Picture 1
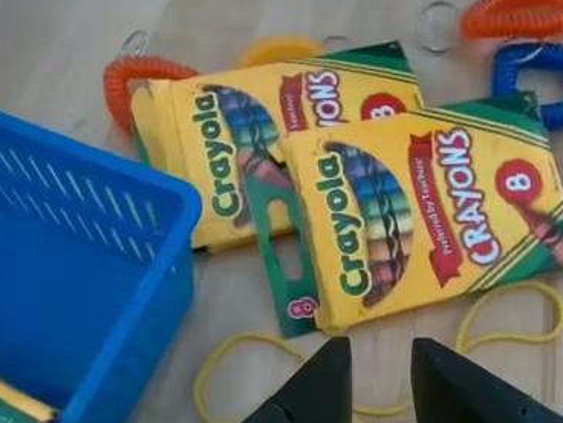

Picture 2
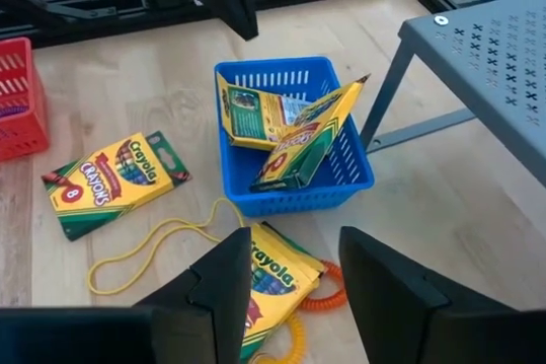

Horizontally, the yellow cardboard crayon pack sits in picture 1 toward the right.
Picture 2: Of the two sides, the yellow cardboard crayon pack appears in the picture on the left.
